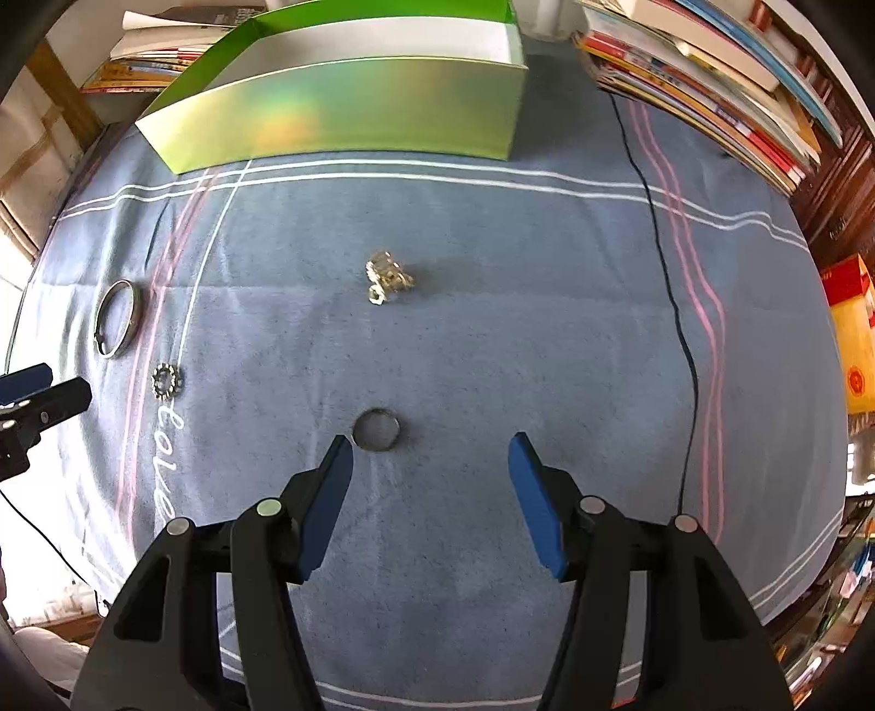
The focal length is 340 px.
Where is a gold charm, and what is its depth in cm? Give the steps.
Pixel: (387, 277)
Edges: (373, 255), (393, 293)
Span in pixels = √((393 − 373)² + (293 − 255)²) = 43 px
Physical span ≈ 2.0 cm
Depth = focal length × physical span ÷ span in pixels = 340 × 2.0 ÷ 43 = 15.8 cm
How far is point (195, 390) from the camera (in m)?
0.15
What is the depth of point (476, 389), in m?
0.15
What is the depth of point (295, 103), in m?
0.15
